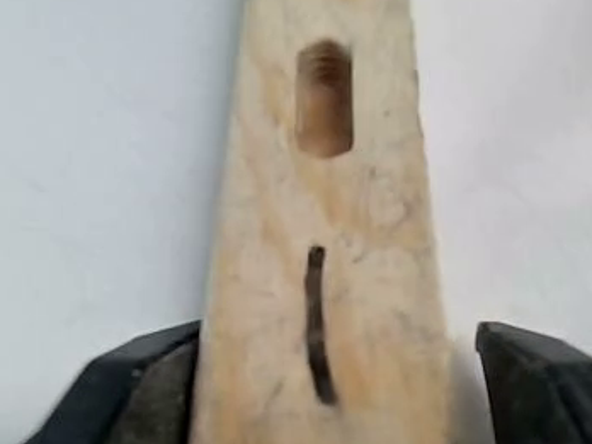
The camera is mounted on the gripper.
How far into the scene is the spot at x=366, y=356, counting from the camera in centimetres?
The depth of the spot at x=366, y=356 is 7.8 cm.
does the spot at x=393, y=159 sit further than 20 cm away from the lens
Nope.
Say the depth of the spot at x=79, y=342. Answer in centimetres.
Relative to the camera, the spot at x=79, y=342 sits at a depth of 10.0 cm.
